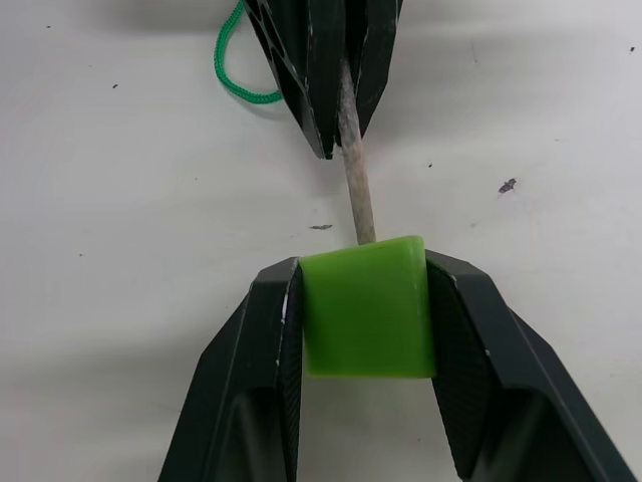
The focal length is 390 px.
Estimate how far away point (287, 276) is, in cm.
8.1
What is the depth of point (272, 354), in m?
0.06
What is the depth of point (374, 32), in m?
0.08
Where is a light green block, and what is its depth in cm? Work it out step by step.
Location: (368, 306)
Edge pixels: (360, 246), (371, 377)
Size in pixels = √((371 - 360)² + (377 - 246)²) = 131 px
Physical size ≈ 2.8 cm
Distance from the camera = focal length · physical size / size in pixels = 390 · 2.8 / 131 = 8.3 cm
